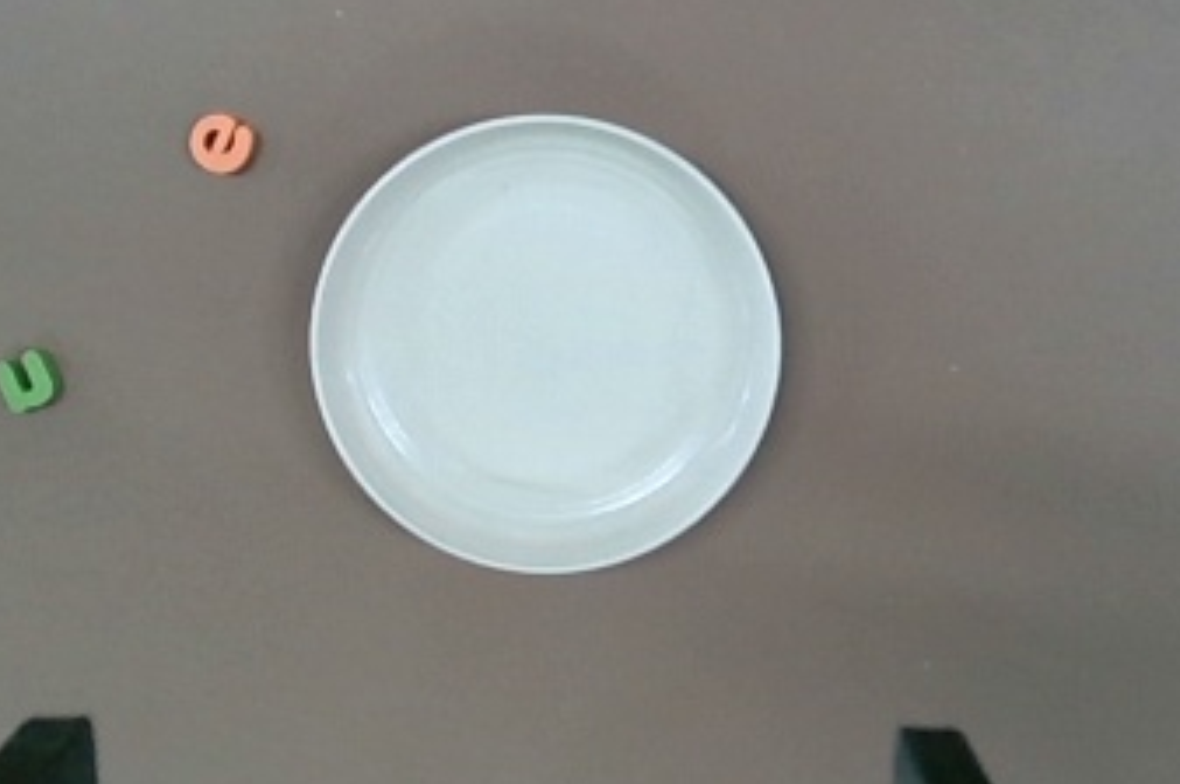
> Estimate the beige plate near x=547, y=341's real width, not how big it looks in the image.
Approximately 20.0cm
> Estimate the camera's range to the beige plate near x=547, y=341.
Approximately 59.2cm
